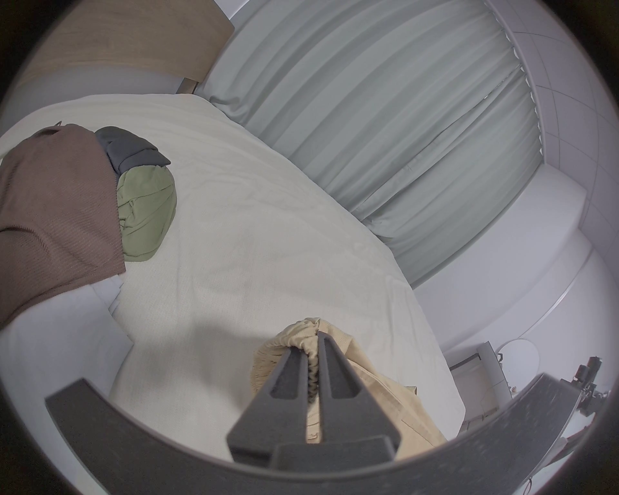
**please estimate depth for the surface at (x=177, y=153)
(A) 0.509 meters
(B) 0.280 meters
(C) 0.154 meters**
(B) 0.280 meters

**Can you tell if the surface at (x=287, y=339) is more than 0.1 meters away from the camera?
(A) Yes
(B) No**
(B) No

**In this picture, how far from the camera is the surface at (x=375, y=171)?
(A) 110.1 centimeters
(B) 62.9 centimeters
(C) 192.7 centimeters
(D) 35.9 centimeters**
(A) 110.1 centimeters

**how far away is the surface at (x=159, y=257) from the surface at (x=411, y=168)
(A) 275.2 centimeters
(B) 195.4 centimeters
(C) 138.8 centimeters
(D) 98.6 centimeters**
(C) 138.8 centimeters

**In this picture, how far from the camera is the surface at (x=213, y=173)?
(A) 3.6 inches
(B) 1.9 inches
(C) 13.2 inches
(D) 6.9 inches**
(C) 13.2 inches

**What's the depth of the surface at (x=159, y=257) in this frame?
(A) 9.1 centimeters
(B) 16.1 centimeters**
(B) 16.1 centimeters

